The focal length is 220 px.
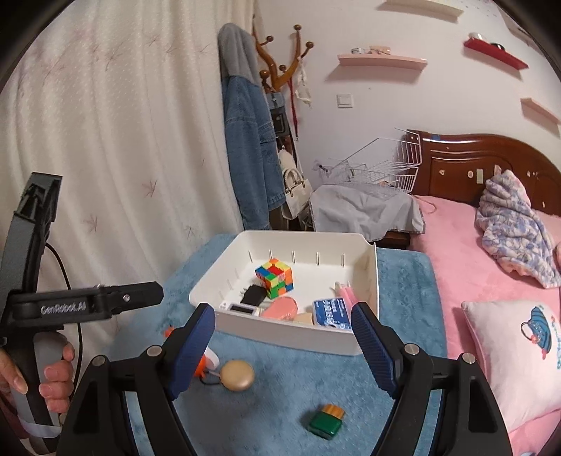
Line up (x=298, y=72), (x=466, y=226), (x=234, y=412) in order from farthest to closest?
(x=298, y=72)
(x=466, y=226)
(x=234, y=412)

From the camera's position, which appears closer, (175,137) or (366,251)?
(366,251)

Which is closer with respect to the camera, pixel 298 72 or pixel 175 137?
pixel 175 137

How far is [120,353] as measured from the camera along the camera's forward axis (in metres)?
0.325

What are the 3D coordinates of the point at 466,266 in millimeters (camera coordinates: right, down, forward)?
(632, 67, 547)

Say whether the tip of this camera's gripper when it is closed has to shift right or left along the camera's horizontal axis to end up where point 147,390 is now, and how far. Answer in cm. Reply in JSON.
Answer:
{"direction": "left", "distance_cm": 4.6}

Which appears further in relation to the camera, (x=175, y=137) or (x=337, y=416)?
(x=175, y=137)

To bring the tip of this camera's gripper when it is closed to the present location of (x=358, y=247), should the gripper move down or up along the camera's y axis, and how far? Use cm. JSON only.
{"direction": "up", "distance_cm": 3.6}

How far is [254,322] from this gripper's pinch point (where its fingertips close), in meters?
0.192

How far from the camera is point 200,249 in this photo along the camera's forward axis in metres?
0.639

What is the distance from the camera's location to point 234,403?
0.251 metres

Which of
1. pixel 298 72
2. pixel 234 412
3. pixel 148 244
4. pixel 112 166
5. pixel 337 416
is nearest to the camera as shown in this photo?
pixel 337 416

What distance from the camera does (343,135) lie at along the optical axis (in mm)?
1110

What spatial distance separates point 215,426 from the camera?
21.9cm

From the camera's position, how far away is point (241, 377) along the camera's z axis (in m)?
0.272

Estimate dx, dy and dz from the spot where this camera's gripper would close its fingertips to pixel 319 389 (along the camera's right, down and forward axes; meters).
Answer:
(0.050, 0.168, 0.130)

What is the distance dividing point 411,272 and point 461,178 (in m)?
0.928

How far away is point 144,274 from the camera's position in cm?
47.5

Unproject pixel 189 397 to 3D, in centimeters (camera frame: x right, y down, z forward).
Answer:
(-14.9, 23.8, 25.8)

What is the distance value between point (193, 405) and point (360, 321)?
311mm

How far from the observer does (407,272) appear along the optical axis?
16.88 inches

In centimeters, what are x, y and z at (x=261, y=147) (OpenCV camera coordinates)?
(-8.8, -39.8, 79.9)

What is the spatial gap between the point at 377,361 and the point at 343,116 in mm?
1294

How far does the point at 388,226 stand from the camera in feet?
2.814

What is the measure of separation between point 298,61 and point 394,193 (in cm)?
87.7

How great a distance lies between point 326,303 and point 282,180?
66.9cm

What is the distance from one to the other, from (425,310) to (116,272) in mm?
683
